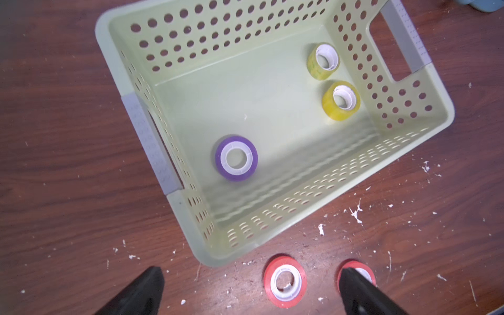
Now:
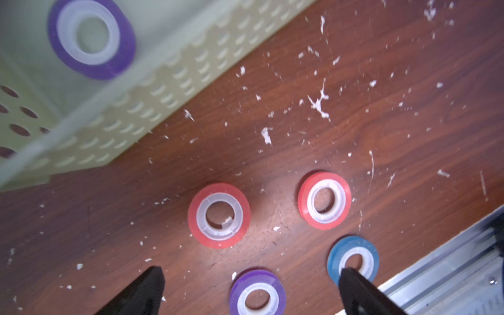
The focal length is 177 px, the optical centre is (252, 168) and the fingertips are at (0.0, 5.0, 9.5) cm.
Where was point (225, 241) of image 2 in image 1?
[286, 302]
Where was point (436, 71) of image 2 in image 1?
[431, 204]
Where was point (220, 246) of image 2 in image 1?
[283, 305]
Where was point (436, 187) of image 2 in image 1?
[437, 288]
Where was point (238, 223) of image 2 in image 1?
[296, 290]
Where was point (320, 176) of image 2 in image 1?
[354, 264]
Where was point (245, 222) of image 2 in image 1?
[302, 291]
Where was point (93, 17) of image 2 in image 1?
[237, 149]
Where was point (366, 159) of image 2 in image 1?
[386, 256]
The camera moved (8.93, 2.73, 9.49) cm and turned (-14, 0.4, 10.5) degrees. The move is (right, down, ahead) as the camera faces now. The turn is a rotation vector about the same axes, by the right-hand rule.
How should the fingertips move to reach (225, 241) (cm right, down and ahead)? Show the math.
Match in image 1: (286, 302)
Lens distortion: small
Without the rotation = (286, 302) rotated by (14, -0.4, -10.5) degrees = (298, 237)
Disparity in x = 298 - 225 = 73 px
Pixels from centre = 298 - 252 = 46 px
Depth = (focal length * move right - pixels from centre * move ahead) / disparity = (177 * 8.93 - 46 * 9.49) / 73 = (1580.61 - 436.54) / 73 = 1144.07 / 73 = 15.7 cm
Right of the camera ~ -2.4 cm
Down from the camera ~ 6.0 cm
From the fingertips = (right, down, depth) - fingertips = (-2.4, 6.0, 15.7) - (0.0, 5.0, 9.5) = (-2.4, 1.0, 6.2) cm
Is that point where the fingertips would close? no
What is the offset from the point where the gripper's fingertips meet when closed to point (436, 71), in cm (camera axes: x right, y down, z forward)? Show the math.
Match in image 1: (431, 204)
Lens distortion: small, but non-square pixels can throw off triangulation
Depth by eye ~ 19.2 cm
Right of the camera ~ 20.0 cm
Down from the camera ~ -9.9 cm
From the fingertips = (right, down, depth) - fingertips = (20.0, -9.9, 19.2) - (0.0, 5.0, 9.5) = (20.0, -14.9, 9.7) cm
Is that point where the fingertips would close? no
